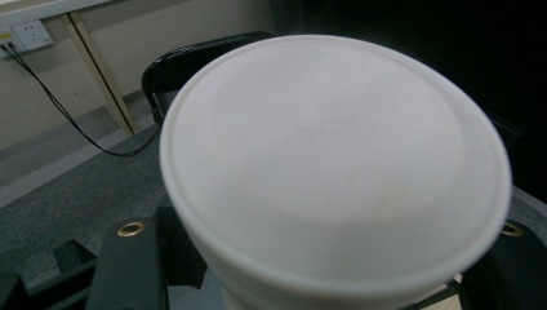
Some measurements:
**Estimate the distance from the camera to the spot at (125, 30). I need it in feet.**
Depth: 5.8 feet.

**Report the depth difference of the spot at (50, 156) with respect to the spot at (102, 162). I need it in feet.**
Depth difference is 0.8 feet.

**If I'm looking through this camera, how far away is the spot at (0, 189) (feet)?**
About 5.4 feet from the camera.

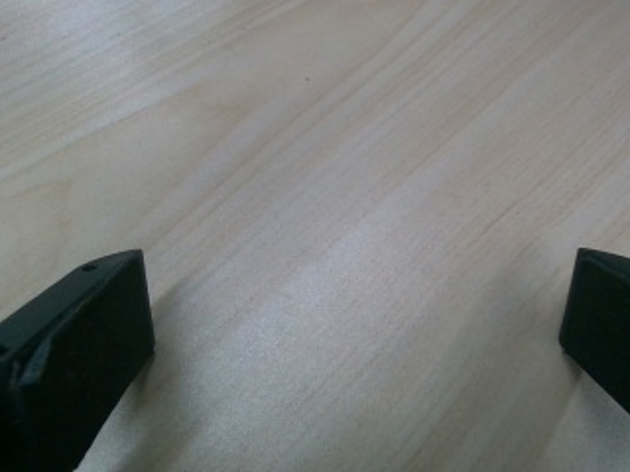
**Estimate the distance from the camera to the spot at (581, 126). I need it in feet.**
Depth: 0.5 feet.

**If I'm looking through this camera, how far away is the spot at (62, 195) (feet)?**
About 0.5 feet from the camera.

